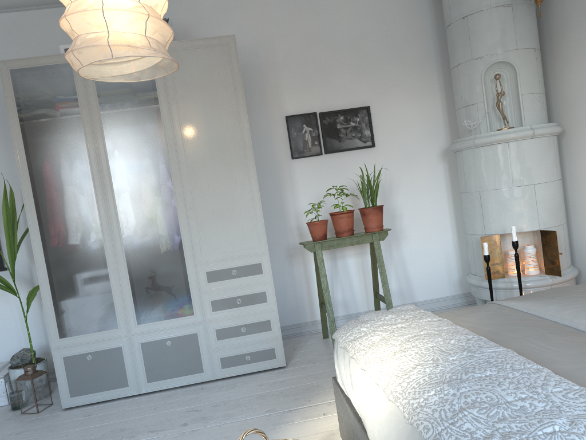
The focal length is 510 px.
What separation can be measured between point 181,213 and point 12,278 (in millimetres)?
1285

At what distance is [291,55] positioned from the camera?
3999 mm

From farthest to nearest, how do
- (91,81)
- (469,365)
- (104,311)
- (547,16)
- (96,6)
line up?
(104,311) > (547,16) > (91,81) > (96,6) > (469,365)

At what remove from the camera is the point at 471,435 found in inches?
41.4

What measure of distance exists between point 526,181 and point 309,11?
209 cm

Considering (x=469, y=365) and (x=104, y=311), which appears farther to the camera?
(x=104, y=311)

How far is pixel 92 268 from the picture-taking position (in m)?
5.78

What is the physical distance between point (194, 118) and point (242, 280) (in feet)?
3.53

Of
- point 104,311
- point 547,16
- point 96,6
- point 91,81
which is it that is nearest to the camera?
point 96,6

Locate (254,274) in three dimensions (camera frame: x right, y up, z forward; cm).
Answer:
(-25, -30, 330)

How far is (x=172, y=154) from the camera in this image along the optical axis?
3196 mm

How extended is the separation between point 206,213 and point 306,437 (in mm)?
1515

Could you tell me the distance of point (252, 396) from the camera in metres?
2.96

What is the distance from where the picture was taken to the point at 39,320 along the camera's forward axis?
152 inches

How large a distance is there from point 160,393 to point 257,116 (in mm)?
2149

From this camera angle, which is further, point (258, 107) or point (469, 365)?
point (258, 107)

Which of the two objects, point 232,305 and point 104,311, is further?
point 104,311

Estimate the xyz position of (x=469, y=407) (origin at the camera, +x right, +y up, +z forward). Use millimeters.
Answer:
(394, -398, 1133)

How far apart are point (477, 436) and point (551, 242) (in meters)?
2.77

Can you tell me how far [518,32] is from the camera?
3469 millimetres

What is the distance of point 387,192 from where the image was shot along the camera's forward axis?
4152mm

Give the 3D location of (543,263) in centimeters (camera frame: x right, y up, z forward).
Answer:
(176, -24, 357)

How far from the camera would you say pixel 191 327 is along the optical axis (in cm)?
326
